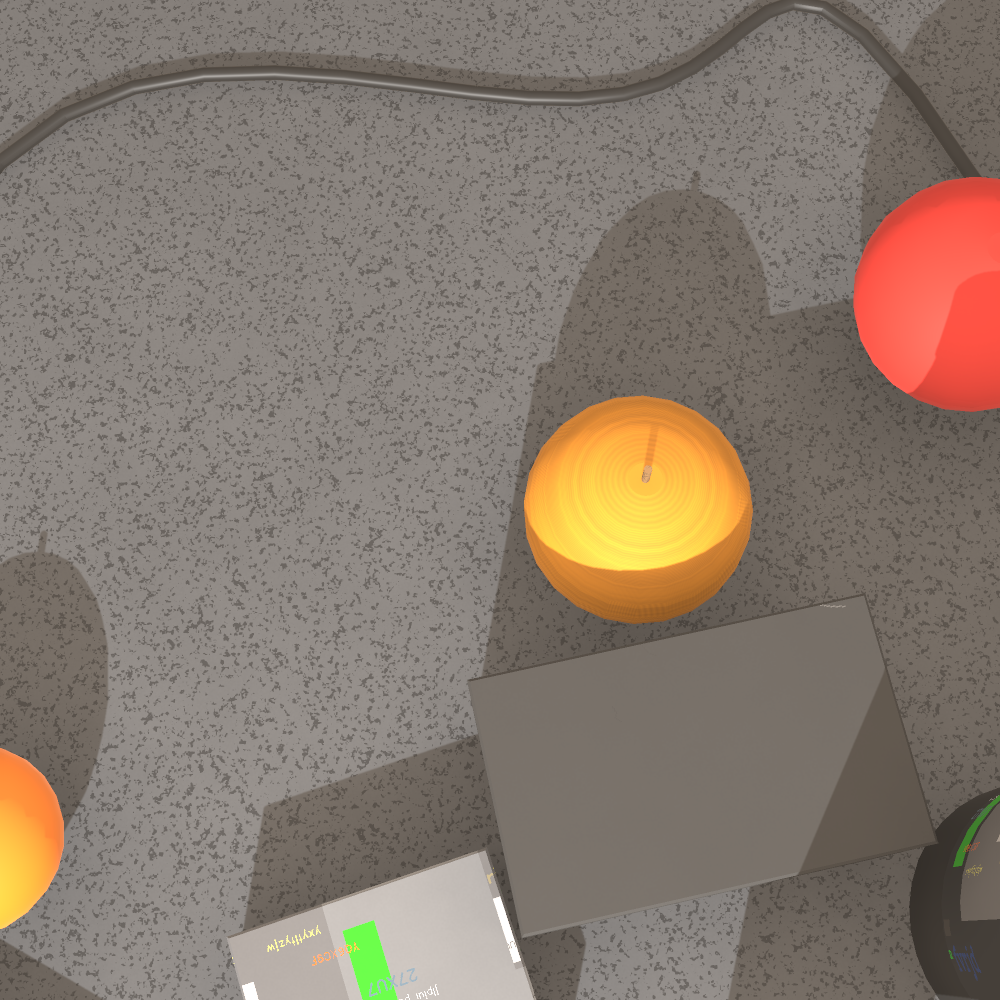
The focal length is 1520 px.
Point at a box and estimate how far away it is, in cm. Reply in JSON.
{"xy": [697, 764], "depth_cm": 43.6}
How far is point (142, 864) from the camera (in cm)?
50.4
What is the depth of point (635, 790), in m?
0.434
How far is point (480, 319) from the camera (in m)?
0.558
